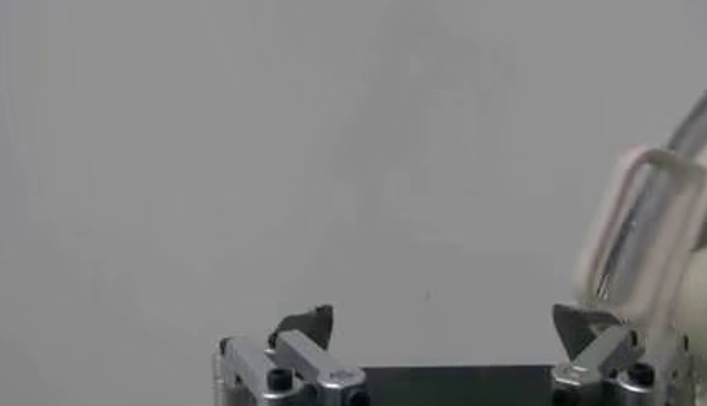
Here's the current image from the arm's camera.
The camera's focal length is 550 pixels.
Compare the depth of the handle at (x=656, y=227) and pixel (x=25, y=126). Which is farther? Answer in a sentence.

Between pixel (x=25, y=126) and the handle at (x=656, y=227), the one that lies farther from the camera is pixel (x=25, y=126).

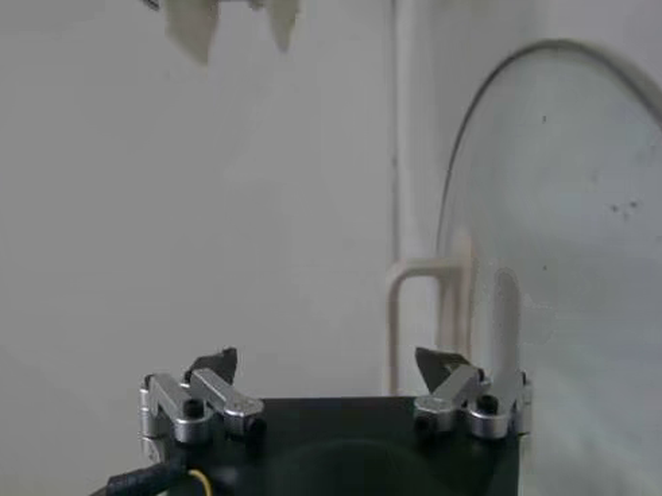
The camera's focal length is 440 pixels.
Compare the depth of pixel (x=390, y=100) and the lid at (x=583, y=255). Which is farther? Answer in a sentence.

Between the lid at (x=583, y=255) and pixel (x=390, y=100), the one that lies farther from the camera is pixel (x=390, y=100).

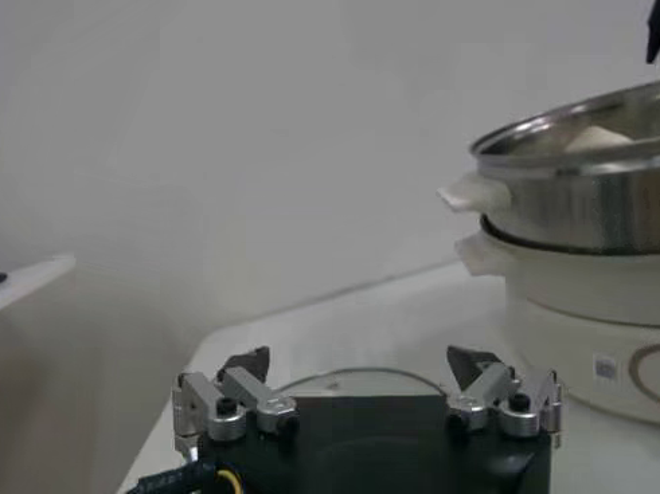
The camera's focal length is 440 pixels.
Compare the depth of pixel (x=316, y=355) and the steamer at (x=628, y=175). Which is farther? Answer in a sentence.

Between the steamer at (x=628, y=175) and pixel (x=316, y=355), the one that lies farther from the camera is pixel (x=316, y=355).

